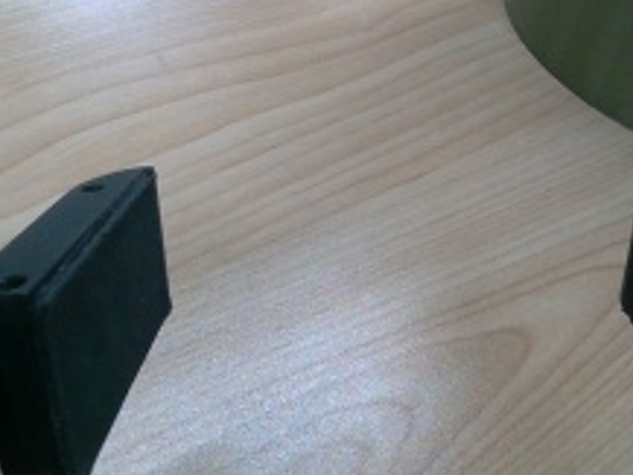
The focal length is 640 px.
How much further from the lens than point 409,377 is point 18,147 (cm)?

3.5 cm

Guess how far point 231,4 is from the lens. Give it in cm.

23.3 cm

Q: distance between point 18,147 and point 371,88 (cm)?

10.8 cm

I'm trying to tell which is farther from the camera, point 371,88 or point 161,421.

point 371,88

